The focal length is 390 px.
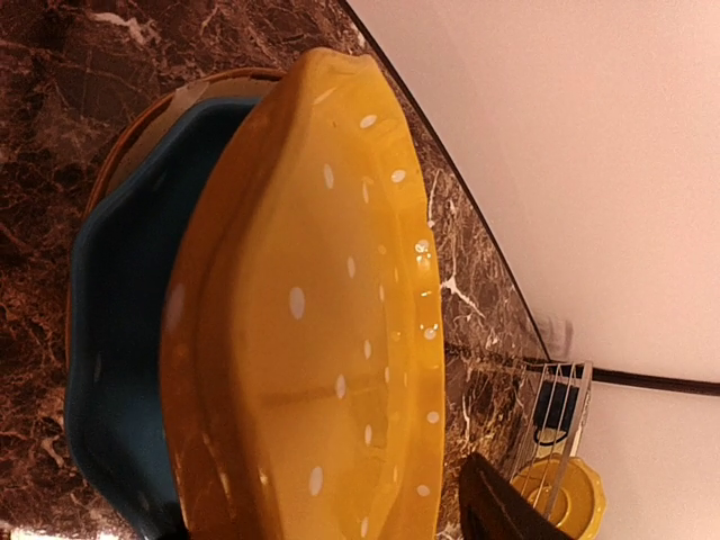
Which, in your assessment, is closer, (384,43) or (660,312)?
(384,43)

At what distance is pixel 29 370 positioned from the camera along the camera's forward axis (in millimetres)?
97

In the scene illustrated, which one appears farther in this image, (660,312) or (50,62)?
(660,312)

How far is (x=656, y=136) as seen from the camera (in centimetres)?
22.4

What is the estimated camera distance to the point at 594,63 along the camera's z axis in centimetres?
19.9

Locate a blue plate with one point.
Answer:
(118,338)

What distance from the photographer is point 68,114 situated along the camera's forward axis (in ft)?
0.333

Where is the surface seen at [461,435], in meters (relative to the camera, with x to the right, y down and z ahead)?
(0.125, 0.185, 0.395)

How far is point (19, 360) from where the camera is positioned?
0.095 meters

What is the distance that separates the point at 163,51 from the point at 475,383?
41.1cm

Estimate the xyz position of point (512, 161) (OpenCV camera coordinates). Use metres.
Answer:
(0.150, -0.102, 0.327)

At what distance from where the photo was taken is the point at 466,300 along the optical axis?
361 mm

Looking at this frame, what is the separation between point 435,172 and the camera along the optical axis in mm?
296

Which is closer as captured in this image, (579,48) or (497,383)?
(579,48)

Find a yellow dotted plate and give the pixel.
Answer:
(326, 315)

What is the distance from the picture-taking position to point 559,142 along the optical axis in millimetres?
280

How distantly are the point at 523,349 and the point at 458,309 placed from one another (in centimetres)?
30.0

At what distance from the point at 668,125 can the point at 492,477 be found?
0.964 feet

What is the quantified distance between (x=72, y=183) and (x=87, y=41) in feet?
0.178
